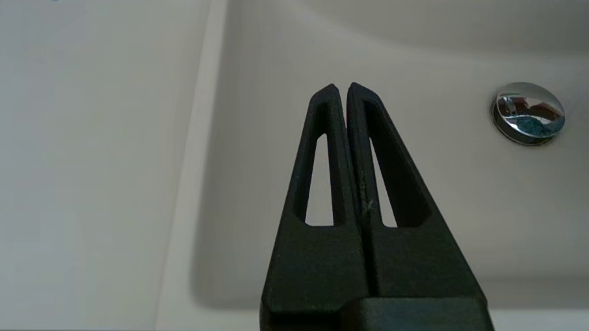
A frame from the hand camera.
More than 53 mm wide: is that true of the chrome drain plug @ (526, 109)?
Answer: Yes
